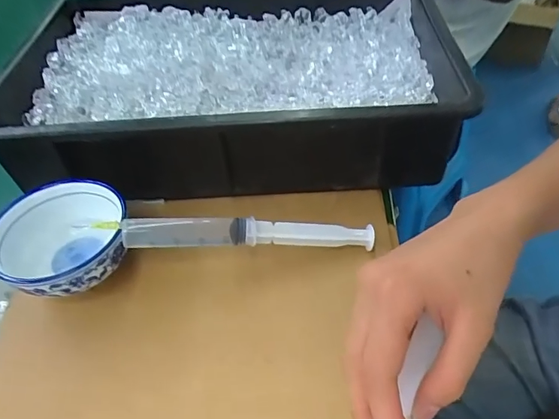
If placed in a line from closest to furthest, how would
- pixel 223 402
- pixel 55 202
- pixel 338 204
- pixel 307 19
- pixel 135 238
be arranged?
pixel 223 402, pixel 135 238, pixel 55 202, pixel 338 204, pixel 307 19

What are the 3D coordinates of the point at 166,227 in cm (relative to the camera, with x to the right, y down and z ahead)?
(-8.1, 1.3, 33.2)

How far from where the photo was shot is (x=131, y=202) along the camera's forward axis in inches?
17.05

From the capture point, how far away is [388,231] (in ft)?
1.25

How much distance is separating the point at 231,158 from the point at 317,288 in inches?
5.25

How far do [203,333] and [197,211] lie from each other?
0.449 ft

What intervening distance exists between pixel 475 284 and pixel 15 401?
0.30 meters

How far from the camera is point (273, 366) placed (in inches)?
12.22

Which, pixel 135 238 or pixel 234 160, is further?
pixel 234 160

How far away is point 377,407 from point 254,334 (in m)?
0.14

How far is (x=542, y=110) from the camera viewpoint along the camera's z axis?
1847 millimetres

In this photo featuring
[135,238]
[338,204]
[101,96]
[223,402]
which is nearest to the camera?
[223,402]

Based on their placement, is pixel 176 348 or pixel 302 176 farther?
pixel 302 176

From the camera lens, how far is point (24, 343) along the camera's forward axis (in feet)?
1.12

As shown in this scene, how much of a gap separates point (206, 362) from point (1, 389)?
14.2cm

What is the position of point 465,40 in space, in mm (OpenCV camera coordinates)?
(354, -321, 867)

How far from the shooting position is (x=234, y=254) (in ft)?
1.20

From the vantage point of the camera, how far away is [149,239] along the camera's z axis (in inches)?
13.09

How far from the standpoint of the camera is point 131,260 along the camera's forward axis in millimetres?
368

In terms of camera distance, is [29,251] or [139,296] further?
[29,251]

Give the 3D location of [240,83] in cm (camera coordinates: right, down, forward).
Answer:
(-4.3, -14.1, 52.4)

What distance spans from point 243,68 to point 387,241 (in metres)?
0.27

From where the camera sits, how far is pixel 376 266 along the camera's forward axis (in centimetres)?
22.8
